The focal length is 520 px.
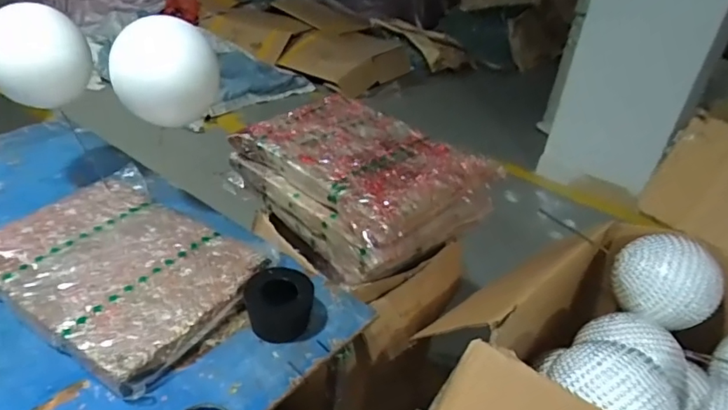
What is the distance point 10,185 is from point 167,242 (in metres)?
0.576

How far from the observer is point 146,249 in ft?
3.144

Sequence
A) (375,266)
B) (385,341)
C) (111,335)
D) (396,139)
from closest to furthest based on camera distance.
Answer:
(111,335)
(375,266)
(385,341)
(396,139)

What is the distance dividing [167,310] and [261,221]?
442 millimetres

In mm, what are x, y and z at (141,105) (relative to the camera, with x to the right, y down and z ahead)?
(-422, -188, 961)

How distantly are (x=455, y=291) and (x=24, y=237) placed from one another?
993 mm

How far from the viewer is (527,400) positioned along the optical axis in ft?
2.778

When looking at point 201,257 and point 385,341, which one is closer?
point 201,257

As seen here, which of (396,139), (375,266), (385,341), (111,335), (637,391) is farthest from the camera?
(396,139)

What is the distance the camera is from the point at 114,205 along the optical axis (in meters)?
1.072

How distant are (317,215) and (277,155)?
190mm

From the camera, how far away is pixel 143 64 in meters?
0.935

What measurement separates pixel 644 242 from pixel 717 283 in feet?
0.613

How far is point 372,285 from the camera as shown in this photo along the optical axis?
3.474ft

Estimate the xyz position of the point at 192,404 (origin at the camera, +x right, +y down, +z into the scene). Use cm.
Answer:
(-25.5, 29.6, 73.8)

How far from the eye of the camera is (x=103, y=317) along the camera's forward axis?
0.806 m

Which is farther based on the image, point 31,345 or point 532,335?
point 532,335

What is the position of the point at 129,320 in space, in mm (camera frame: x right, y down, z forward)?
(-379, 187, 802)

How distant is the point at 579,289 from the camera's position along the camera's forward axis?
1.321 metres

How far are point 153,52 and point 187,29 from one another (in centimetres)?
7.5

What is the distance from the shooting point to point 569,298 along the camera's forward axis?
1.314 m

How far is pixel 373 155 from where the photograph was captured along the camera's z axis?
46.32 inches

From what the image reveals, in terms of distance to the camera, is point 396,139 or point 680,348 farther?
point 396,139
